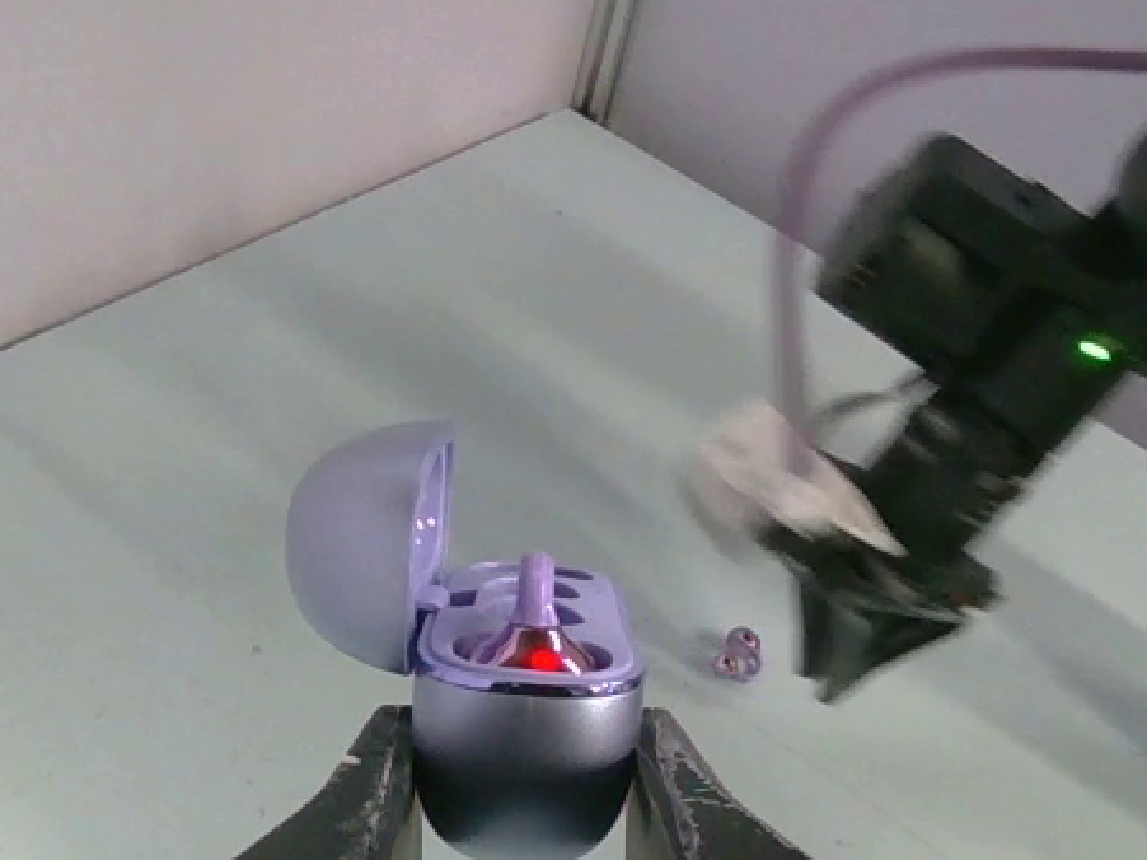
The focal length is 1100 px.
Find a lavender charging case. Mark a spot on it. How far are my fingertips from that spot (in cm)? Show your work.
Where the fingertips would meet: pixel (537, 734), depth ≈ 14.9 cm
Lavender charging case: pixel (522, 734), depth ≈ 12.0 cm
Ahead = object depth - fingertip depth = 12.0 - 14.9 = -2.9 cm
Right of the fingertips ≈ -0.1 cm
Down from the fingertips ≈ -0.4 cm
Distance = √(ahead² + right² + down²) = √((-2.9)² + (-0.1)² + (-0.4)²) = 2.9 cm
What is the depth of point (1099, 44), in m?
0.731
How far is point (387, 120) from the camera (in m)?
0.777
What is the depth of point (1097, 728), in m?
0.609
